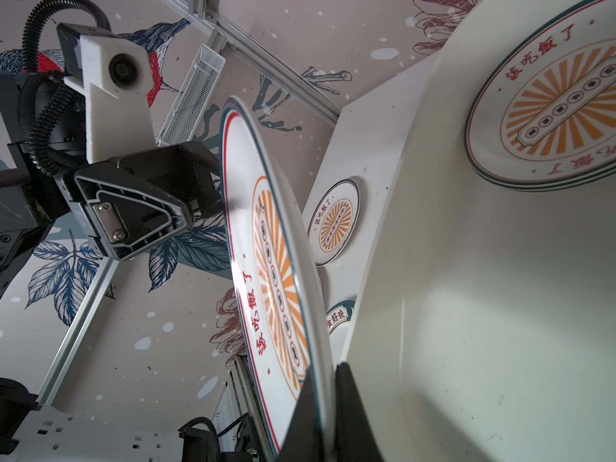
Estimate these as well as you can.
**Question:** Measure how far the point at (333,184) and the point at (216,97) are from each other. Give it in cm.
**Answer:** 37.0 cm.

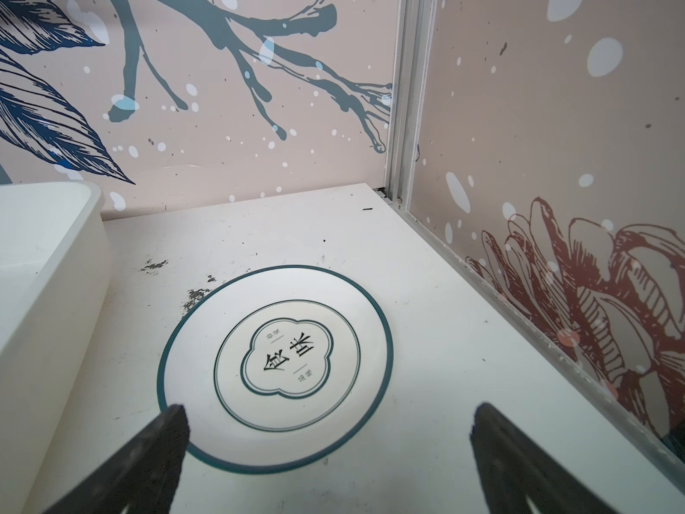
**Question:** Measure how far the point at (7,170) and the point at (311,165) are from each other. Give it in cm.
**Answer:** 41.4 cm.

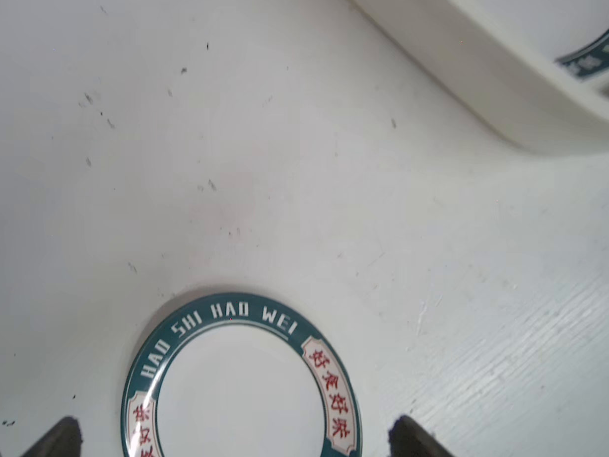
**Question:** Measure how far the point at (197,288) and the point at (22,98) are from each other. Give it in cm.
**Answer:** 26.1 cm.

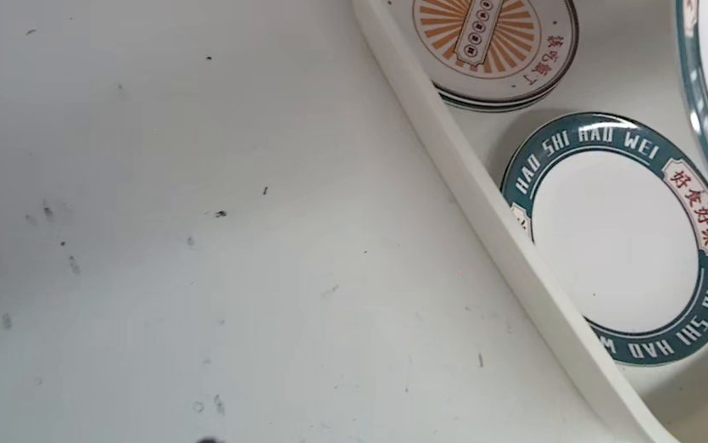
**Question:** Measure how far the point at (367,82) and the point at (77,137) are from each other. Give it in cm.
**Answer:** 19.7 cm.

